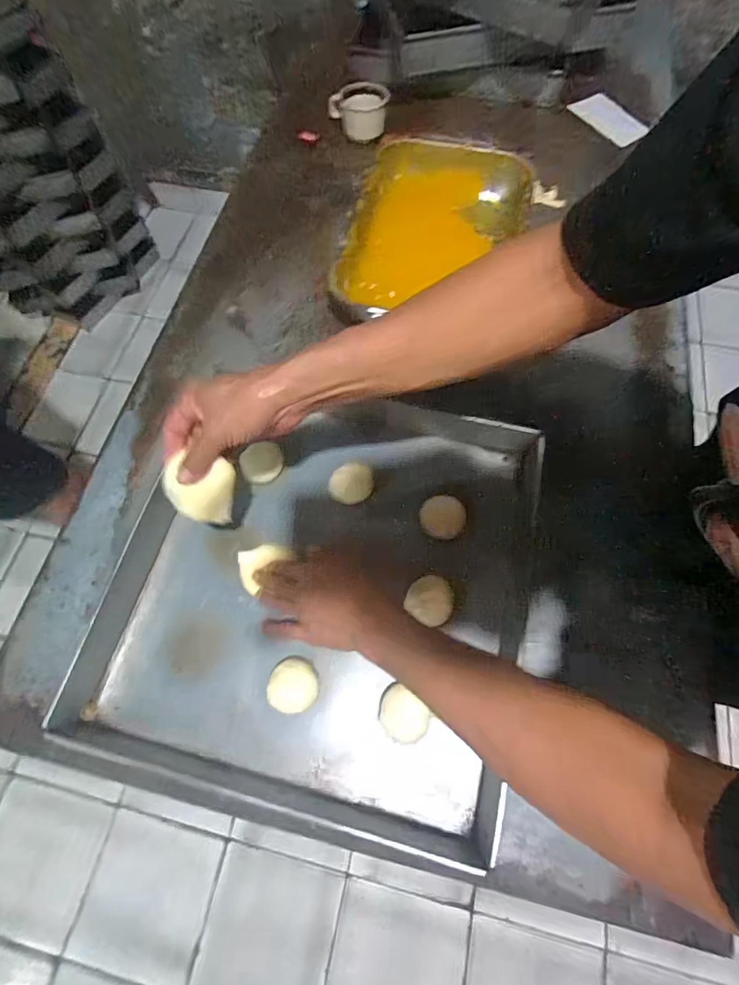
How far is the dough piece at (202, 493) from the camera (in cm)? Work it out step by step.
Opposite edges: (220, 457), (220, 525)
True size ≈ 6.6 cm
Size in pixels = 525 − 457 = 68 px
Focal length ≈ 420 px
Distance = focal length × true size / size in pixels = 420 × 6.6 / 68 = 40.8 cm
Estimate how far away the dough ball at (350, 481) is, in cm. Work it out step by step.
Opposite edges: (327, 484), (374, 484)
True size ≈ 6.1 cm
Size in pixels = 374 − 327 = 47 px
Distance = focal length × true size / size in pixels = 420 × 6.1 / 47 = 54.5 cm
